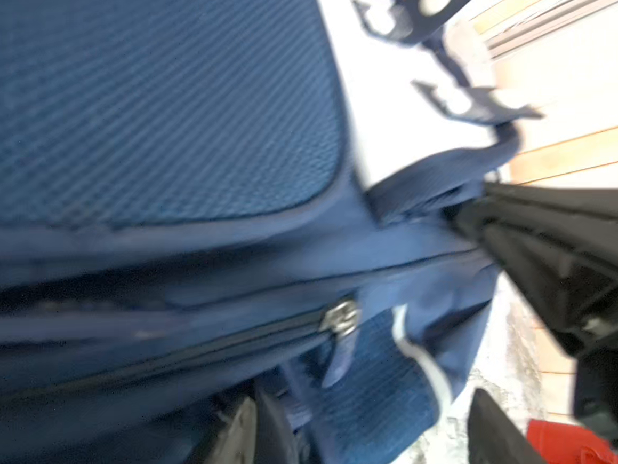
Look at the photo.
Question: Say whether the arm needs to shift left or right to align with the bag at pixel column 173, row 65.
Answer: left

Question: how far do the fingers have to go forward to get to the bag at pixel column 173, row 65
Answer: ~17 mm

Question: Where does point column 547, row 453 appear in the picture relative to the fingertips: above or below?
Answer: below

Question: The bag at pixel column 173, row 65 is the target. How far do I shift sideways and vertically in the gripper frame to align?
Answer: 38 mm left, 78 mm up

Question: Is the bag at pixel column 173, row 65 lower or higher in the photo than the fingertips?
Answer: higher

